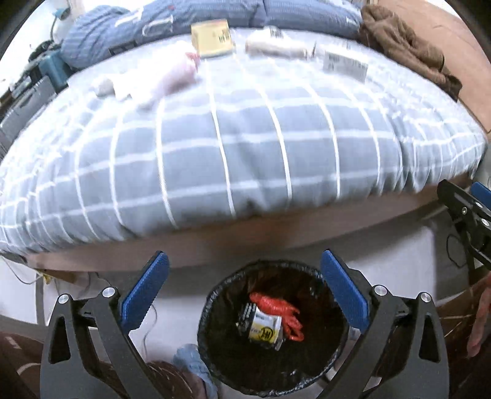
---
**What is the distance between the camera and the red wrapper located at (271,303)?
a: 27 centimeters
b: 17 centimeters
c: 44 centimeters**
c

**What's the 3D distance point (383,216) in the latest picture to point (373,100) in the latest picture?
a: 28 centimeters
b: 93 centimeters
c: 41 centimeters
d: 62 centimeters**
a

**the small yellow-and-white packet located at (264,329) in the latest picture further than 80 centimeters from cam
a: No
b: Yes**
a

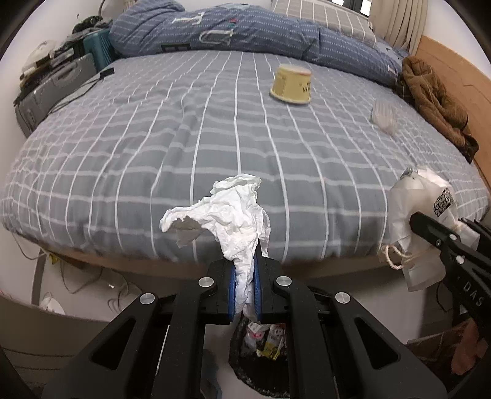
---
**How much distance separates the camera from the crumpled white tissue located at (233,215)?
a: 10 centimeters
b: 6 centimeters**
a

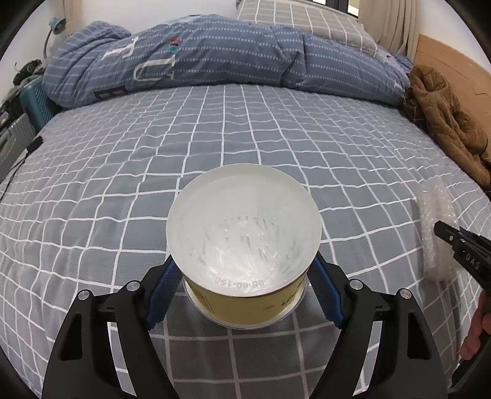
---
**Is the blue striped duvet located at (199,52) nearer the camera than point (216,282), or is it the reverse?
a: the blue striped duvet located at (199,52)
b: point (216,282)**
b

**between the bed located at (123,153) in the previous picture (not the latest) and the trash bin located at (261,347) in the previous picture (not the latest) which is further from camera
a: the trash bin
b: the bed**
a

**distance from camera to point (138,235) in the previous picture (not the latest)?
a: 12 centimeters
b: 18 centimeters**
b

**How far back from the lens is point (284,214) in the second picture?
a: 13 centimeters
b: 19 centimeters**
b

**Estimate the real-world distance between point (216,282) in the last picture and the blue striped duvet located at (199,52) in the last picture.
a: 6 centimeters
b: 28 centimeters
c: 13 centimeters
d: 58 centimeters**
d

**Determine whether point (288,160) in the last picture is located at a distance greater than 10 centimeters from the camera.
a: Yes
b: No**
a

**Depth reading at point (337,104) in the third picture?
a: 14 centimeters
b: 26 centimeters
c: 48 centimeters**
c

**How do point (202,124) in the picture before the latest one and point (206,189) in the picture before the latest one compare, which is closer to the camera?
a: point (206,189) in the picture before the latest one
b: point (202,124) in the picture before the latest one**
a

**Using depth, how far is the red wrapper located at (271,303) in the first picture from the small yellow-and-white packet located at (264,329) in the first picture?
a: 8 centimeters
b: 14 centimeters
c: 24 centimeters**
a

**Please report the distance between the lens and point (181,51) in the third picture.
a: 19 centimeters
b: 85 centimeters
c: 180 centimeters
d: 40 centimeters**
d

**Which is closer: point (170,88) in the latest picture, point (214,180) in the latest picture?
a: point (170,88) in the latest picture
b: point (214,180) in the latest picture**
b

